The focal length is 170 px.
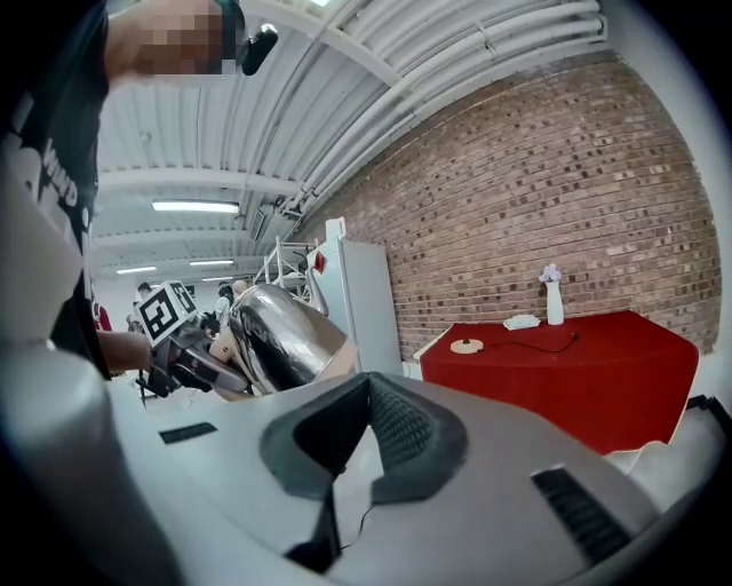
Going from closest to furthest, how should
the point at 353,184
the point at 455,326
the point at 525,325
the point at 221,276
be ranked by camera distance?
1. the point at 525,325
2. the point at 455,326
3. the point at 353,184
4. the point at 221,276

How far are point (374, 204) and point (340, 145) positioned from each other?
672 mm

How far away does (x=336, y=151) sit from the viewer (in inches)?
55.68

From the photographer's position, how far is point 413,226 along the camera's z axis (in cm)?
141.0

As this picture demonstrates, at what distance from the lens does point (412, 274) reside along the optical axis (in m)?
1.469

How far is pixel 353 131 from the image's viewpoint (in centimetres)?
120.1

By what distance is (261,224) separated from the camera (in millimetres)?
2703

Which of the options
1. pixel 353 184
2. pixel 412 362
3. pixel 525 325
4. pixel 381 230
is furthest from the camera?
pixel 353 184

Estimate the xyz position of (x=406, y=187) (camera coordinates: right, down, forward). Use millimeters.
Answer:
(353, -920, 1405)

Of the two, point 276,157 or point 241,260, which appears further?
point 241,260

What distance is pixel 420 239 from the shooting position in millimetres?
1375

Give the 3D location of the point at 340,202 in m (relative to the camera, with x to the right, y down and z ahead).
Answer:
(-0.360, -1.154, 2.127)

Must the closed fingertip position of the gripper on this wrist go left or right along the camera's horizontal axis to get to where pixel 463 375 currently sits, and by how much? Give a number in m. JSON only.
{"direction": "right", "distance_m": 0.407}

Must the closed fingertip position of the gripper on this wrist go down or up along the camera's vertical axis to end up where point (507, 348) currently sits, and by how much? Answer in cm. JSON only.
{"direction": "down", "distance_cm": 20.8}

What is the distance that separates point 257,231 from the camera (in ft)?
9.617

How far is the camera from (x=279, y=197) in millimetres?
2547

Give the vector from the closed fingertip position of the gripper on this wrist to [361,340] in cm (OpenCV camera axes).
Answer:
(-3.4, 32.9, 114.7)

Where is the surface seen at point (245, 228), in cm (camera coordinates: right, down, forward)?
(-273.1, -136.2, 327.6)

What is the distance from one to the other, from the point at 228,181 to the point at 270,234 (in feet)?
5.302

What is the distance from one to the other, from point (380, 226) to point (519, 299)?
134.7 centimetres

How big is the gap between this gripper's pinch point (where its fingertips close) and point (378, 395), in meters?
0.022

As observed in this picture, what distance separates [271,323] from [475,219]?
131.7cm

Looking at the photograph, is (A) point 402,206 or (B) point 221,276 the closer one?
(A) point 402,206

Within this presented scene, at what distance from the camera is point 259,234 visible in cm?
308.2

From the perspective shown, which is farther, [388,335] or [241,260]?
[241,260]

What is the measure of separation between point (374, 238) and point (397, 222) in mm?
319

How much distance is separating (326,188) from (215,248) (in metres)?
3.877
